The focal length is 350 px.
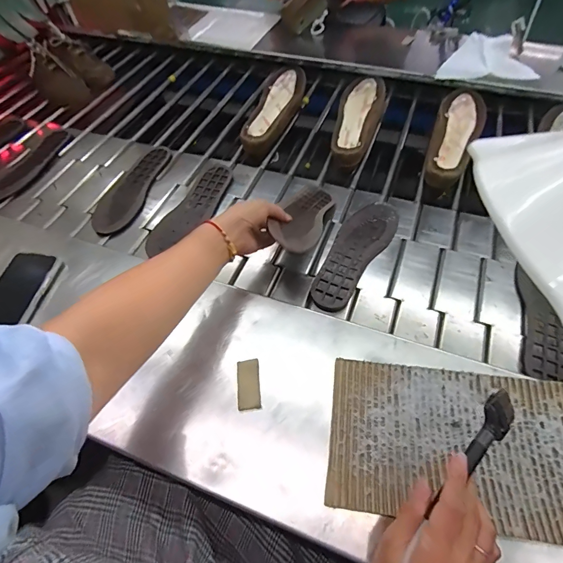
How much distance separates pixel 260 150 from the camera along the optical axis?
2.456 ft

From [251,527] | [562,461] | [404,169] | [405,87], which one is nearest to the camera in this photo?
[562,461]

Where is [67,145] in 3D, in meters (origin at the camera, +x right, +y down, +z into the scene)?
(-0.495, -0.314, 0.817)

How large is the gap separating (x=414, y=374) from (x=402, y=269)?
20.5 centimetres

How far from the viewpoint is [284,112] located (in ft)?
2.558

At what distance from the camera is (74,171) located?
2.494ft

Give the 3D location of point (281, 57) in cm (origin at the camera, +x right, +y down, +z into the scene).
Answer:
(-0.1, -62.3, 98.3)

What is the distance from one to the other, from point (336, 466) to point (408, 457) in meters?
0.078

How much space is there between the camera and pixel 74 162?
77.7 centimetres

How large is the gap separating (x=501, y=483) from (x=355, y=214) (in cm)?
44.6

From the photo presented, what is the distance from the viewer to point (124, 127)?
884 millimetres

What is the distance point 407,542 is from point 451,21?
1.289 m

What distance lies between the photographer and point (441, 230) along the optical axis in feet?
2.027

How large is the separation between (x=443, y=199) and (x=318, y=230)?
1.112 ft

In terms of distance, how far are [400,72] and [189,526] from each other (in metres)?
1.028

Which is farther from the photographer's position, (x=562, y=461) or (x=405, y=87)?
(x=405, y=87)

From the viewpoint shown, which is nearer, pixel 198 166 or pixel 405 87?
pixel 198 166

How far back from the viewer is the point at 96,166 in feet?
2.525

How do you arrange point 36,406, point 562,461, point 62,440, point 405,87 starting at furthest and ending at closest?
1. point 405,87
2. point 562,461
3. point 62,440
4. point 36,406

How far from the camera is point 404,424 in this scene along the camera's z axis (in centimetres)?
39.9

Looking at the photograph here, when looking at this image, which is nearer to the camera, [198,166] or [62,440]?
[62,440]

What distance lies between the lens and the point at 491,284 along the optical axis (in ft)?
1.816

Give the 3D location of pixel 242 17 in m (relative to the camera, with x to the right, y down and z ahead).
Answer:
(-0.121, -0.827, 1.105)
